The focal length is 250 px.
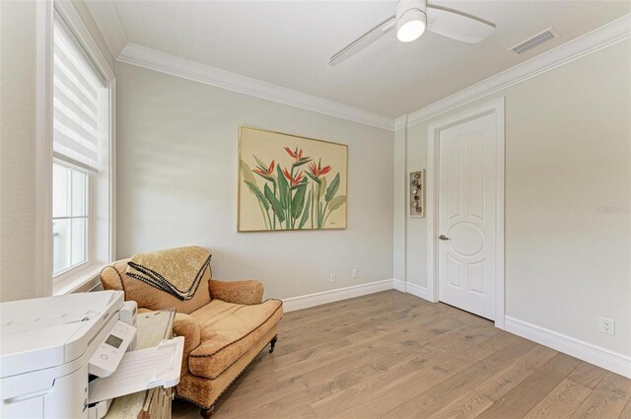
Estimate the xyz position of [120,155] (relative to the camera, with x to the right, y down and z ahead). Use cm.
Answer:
(-163, -45, 209)

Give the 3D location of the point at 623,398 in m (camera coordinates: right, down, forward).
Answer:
(1.95, 1.20, 1.57)

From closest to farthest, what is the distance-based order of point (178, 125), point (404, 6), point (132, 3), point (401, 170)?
point (404, 6) → point (132, 3) → point (178, 125) → point (401, 170)

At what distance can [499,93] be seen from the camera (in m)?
2.53

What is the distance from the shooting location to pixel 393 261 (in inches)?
146

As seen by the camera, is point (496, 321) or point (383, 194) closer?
point (496, 321)

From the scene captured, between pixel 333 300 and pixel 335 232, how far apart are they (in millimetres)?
861

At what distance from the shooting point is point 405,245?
11.6 feet

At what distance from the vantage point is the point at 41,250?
41.8 inches

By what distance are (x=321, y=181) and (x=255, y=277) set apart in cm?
134

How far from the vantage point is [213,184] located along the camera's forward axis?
2.46 m

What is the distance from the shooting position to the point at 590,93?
6.48ft

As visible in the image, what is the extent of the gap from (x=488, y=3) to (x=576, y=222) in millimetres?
1807

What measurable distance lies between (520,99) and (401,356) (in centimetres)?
260

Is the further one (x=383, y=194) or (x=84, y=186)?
(x=383, y=194)

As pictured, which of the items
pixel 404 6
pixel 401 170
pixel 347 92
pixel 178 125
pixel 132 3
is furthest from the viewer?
pixel 401 170

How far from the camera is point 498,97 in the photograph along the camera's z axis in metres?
2.54

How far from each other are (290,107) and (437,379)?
2864 mm

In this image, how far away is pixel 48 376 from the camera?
0.55 metres

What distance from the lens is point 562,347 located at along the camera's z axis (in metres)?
2.09

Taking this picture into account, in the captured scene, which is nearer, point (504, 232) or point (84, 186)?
point (84, 186)

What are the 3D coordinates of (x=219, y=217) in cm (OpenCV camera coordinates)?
(-96, 8, 249)

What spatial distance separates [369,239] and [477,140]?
1.74m
